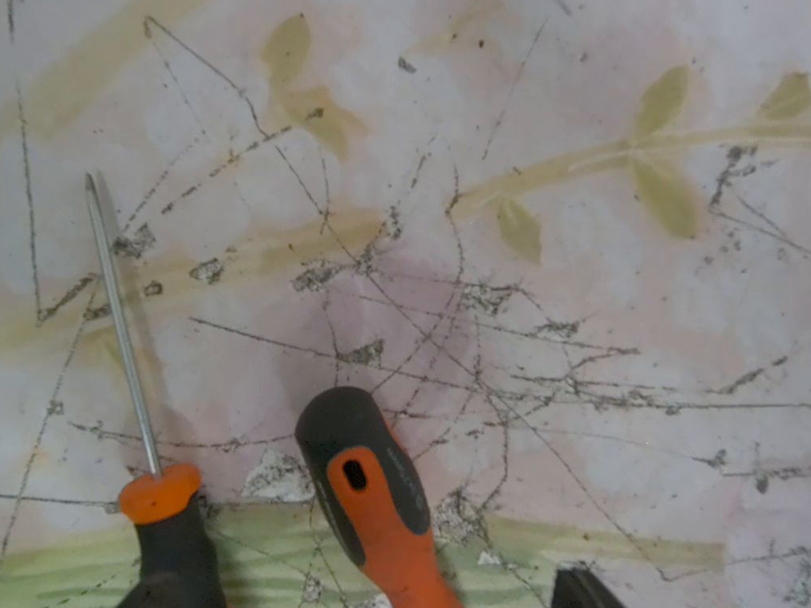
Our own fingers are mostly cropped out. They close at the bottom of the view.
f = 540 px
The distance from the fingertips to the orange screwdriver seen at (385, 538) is 0.04m.
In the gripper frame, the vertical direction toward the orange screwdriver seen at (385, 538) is down.
